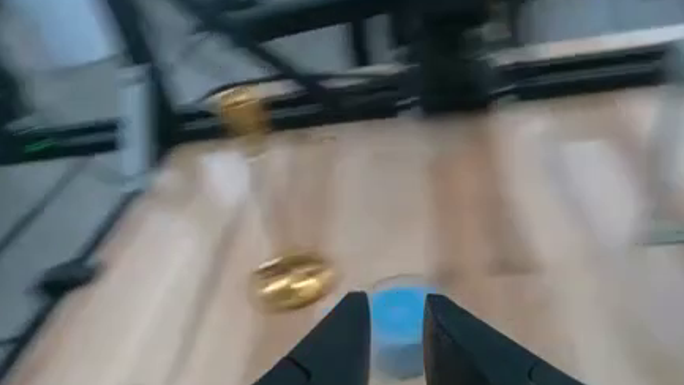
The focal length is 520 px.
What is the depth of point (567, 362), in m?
0.308
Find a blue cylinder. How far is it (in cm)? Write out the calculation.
Pixel: (398, 327)
Edges: (389, 378), (403, 284)
Size in the image = √((403 - 389)² + (378 - 284)²) = 95 px
Actual size ≈ 5.9 cm
Depth = focal length × actual size / size in the image = 520 × 5.9 / 95 = 32.3 cm
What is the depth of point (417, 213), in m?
0.454
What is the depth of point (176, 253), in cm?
47.0
